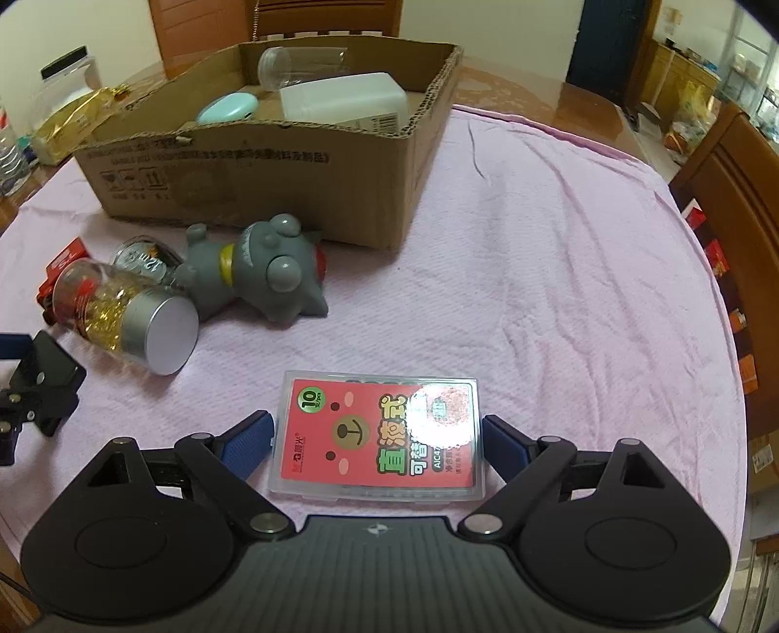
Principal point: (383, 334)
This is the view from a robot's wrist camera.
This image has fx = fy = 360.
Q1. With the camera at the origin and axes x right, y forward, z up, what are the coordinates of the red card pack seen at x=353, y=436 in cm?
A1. (-0.9, 12.9, -3.7)

